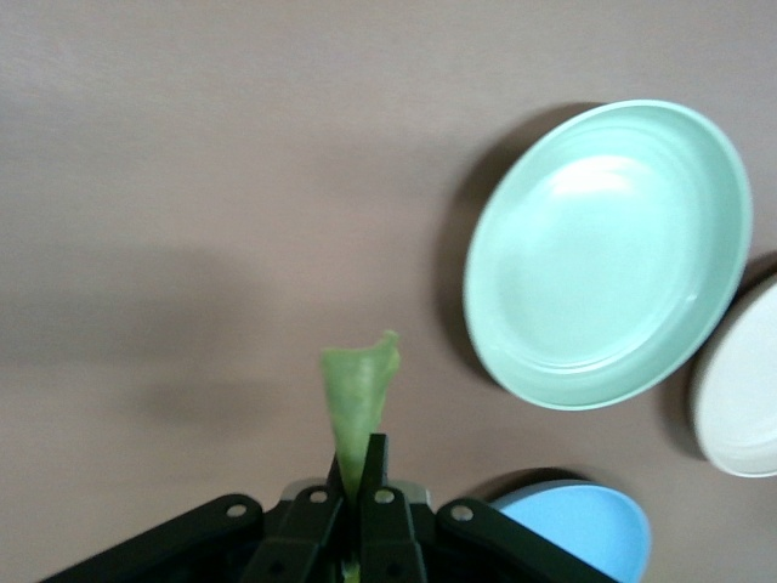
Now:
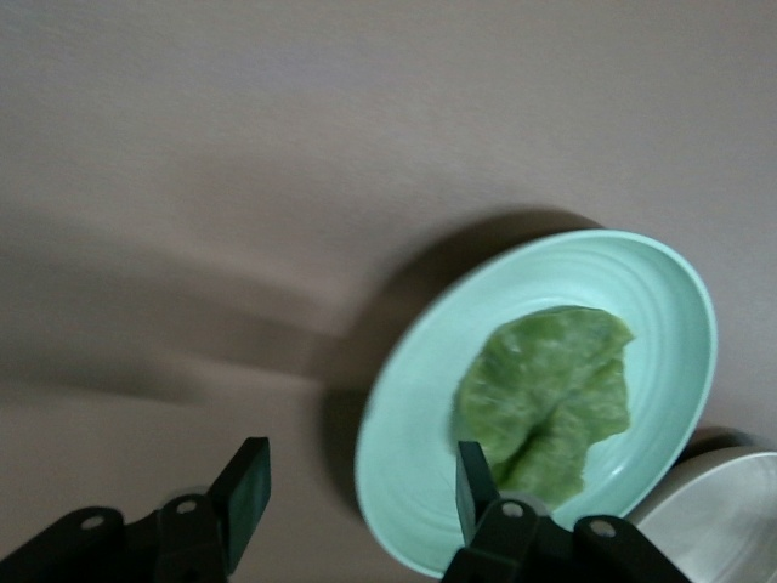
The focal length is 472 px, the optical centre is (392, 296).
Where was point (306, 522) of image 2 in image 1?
[447, 389]
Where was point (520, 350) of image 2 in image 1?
hidden
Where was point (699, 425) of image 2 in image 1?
[768, 251]
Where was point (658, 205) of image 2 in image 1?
[658, 72]
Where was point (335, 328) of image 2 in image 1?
[429, 238]
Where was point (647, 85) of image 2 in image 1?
out of view
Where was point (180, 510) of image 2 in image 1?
on the gripper
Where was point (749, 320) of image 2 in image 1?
out of view
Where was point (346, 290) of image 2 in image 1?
[429, 209]
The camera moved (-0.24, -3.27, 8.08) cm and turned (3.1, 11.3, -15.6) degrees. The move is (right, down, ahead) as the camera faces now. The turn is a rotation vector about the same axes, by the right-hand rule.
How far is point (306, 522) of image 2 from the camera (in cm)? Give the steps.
Match in image 1: (447, 389)
Lens distortion: small
Corrected for the turn = (447, 389) rotated by (-3.1, -11.3, 15.6) degrees = (324, 415)
Shift in y = 415 − 522 = -107 px
Pixels from centre = 415 − 296 = 119 px
Depth = (focal length × move down − pixels from centre × move ahead) ÷ shift = (472 × (-3.27) − 119 × 8.08) ÷ (-107) = (-1543.44 − 961.52) ÷ (-107) = -2504.96 ÷ (-107) = 23.4 cm
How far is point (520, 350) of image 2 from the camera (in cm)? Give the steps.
Match in image 1: hidden, so can't triangulate
Depth ≈ 21.8 cm
